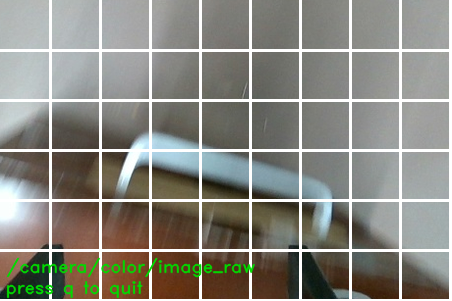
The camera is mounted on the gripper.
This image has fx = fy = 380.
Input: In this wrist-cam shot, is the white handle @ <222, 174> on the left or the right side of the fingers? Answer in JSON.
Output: {"value": "right"}
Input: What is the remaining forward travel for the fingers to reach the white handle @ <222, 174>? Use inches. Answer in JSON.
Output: {"value_in": 4.9}
